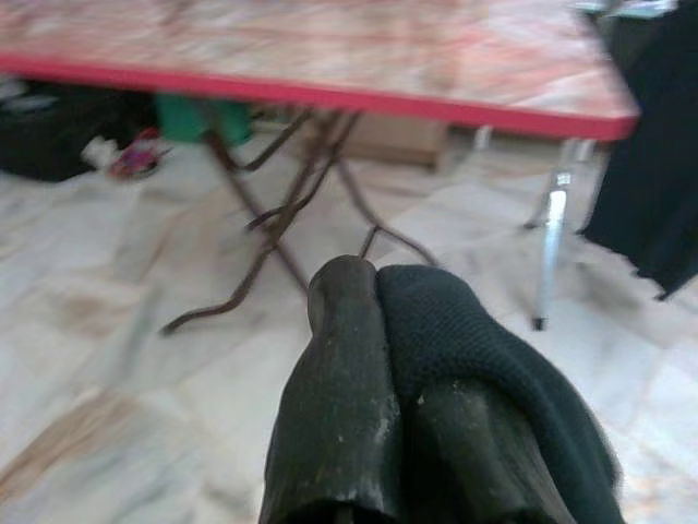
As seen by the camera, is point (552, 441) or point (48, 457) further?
point (48, 457)

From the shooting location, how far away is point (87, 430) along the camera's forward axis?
35.67 inches

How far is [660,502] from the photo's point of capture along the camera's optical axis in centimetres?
80.2

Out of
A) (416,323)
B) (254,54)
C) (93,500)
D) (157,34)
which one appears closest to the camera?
(416,323)

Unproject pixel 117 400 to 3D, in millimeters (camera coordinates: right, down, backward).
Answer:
(-512, 298, -957)

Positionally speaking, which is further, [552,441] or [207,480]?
[207,480]

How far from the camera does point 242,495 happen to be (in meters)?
0.81

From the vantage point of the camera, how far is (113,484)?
2.715 feet

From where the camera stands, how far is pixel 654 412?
0.93 meters

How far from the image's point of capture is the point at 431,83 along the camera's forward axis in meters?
0.30

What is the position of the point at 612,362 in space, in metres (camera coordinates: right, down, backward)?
(0.605, 0.230, -1.017)

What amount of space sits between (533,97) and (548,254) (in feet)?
2.90

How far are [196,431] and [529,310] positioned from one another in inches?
33.46

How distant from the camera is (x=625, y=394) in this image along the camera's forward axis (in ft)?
3.14

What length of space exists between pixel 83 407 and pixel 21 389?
172mm

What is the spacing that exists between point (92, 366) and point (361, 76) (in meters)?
1.02

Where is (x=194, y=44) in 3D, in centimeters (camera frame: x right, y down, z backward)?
(-13.6, -19.0, -38.0)

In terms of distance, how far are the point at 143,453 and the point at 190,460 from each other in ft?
0.32

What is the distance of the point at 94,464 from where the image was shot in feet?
2.81

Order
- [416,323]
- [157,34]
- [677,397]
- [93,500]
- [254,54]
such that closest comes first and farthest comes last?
[416,323] → [254,54] → [157,34] → [93,500] → [677,397]

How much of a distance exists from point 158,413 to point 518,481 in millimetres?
1001

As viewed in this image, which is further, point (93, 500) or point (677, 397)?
point (677, 397)

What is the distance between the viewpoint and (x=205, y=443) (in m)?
0.88
